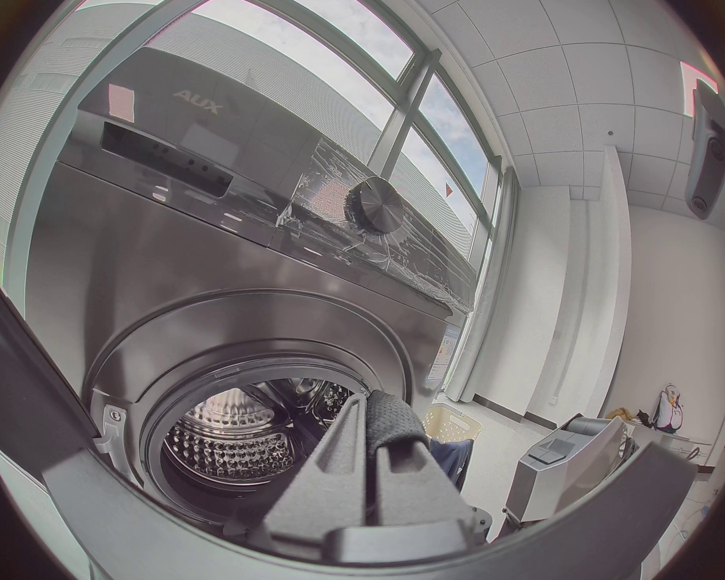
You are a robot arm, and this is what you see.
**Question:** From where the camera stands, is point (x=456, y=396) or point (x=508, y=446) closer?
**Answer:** point (x=508, y=446)

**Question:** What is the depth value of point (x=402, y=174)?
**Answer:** approx. 1.20 m

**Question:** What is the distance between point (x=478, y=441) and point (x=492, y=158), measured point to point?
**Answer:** approx. 2.96 m

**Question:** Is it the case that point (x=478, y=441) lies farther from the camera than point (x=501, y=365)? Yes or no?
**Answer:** no

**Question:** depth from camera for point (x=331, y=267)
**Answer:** approx. 0.20 m

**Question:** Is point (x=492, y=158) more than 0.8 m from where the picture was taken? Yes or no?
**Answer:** yes

